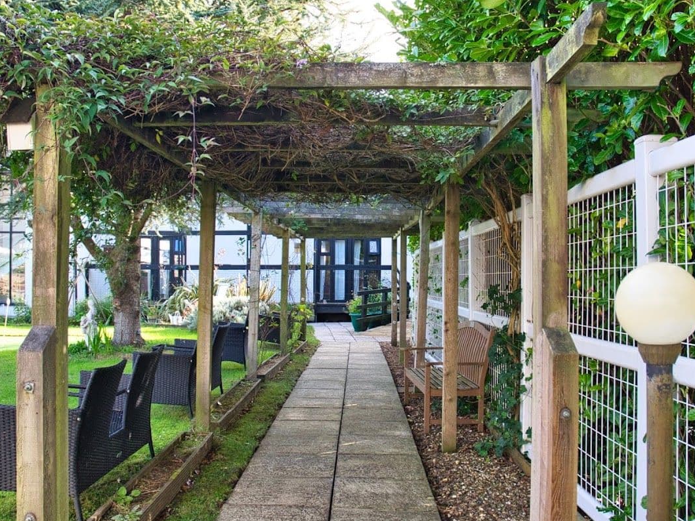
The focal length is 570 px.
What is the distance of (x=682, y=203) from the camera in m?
2.33

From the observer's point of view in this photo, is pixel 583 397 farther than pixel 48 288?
Yes

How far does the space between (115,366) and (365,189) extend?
2907 mm

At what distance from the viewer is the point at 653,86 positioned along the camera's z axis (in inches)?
90.5

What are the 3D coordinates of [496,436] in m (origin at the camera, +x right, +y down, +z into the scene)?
(1.21, 1.43, 4.62)

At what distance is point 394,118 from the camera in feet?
10.6

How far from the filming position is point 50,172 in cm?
242

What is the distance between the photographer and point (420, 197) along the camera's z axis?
5883 millimetres

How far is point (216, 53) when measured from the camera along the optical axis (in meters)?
2.54

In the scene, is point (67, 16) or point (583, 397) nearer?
point (67, 16)

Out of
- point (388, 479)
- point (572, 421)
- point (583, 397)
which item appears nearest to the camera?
point (572, 421)

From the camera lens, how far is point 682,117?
242cm

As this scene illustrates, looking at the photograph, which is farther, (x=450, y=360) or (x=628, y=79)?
(x=450, y=360)

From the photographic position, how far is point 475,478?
3888 mm

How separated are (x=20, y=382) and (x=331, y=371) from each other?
5.94m

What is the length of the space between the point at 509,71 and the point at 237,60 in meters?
1.17

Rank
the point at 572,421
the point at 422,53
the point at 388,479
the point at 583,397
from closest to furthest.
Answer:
1. the point at 572,421
2. the point at 583,397
3. the point at 388,479
4. the point at 422,53

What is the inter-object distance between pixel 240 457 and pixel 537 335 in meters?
2.74

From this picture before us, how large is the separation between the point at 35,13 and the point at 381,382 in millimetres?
5776

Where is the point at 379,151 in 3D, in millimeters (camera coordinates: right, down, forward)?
(216, -724, 3826)

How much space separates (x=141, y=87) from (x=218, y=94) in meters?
0.43

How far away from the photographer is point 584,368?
3137mm

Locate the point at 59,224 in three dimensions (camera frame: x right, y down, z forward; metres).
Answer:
(-1.21, -0.15, 2.44)
